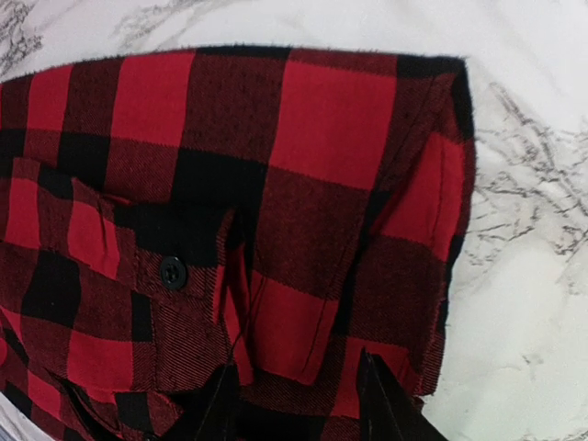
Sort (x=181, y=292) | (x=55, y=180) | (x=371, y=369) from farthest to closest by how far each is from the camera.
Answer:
(x=55, y=180) → (x=181, y=292) → (x=371, y=369)

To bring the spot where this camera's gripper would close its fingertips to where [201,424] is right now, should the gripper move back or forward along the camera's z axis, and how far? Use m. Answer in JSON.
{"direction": "back", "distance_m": 0.033}

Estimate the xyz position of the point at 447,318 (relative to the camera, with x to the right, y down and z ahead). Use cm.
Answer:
(6.2, 3.9, 10.7)

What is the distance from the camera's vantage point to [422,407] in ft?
0.355

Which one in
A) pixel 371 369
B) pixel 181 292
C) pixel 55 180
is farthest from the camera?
pixel 55 180

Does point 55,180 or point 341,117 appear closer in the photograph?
point 341,117

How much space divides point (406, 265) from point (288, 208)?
0.045 metres

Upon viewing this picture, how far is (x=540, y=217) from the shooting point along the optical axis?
97mm

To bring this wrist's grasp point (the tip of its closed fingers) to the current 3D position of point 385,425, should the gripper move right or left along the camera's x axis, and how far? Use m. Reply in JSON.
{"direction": "right", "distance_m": 0.024}

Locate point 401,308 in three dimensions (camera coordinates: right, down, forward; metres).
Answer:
(0.040, 0.031, 0.102)

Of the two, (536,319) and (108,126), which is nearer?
(536,319)

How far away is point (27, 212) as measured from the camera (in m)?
0.137

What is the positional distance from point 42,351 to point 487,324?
0.204 meters

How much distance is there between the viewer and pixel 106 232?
0.382ft

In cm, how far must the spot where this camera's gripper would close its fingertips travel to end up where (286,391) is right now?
2.6

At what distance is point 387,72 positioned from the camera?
9.7 centimetres

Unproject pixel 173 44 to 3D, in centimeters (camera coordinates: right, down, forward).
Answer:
(-5.2, -7.9, 12.4)

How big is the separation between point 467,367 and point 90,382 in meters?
0.167

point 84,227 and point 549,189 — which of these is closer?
point 549,189

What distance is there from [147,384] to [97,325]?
35mm

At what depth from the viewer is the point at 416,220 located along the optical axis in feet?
0.327

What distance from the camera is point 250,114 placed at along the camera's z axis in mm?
110

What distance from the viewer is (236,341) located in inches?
4.28

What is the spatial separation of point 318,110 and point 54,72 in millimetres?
147

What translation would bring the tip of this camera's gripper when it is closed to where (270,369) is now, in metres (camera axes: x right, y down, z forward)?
(-0.007, 0.006, 0.019)

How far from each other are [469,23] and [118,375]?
213 mm

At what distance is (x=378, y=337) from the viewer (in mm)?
105
